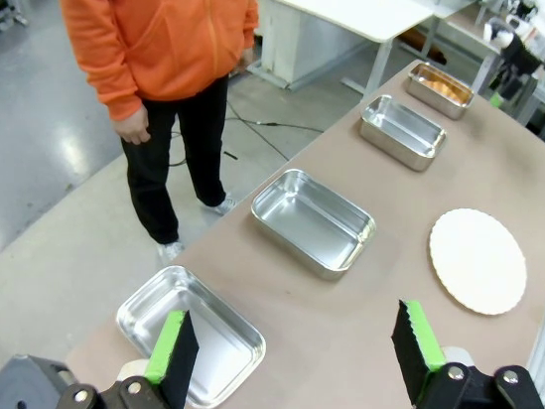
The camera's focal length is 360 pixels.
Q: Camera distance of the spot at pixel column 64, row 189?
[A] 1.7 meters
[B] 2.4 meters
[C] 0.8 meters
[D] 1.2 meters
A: [A] 1.7 meters
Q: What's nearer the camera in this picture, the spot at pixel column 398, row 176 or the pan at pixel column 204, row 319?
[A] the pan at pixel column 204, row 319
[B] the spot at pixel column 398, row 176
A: [A] the pan at pixel column 204, row 319
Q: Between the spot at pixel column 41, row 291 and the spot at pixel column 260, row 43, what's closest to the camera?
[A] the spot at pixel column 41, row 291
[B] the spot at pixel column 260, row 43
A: [A] the spot at pixel column 41, row 291
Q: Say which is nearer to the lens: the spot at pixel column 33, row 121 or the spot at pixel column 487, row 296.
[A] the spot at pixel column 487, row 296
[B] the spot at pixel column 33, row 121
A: [A] the spot at pixel column 487, row 296
